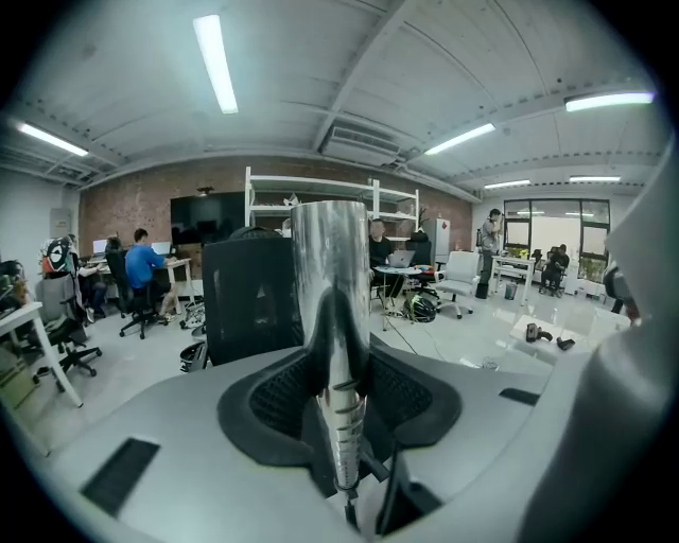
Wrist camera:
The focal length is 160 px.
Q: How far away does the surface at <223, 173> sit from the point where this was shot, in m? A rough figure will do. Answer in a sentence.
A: By my estimate, the surface at <223, 173> is 2.3m from the camera.
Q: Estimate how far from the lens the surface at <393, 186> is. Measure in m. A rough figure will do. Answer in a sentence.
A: Seen from the camera, the surface at <393, 186> lies at a depth of 3.6m.
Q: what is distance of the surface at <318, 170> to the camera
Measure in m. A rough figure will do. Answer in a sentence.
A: In this image, the depth of the surface at <318, 170> is roughly 2.9m.
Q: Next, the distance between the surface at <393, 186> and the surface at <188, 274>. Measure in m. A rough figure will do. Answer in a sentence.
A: A straight line from the surface at <393, 186> to the surface at <188, 274> would be 4.7m long.
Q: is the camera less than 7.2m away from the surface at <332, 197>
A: Yep.
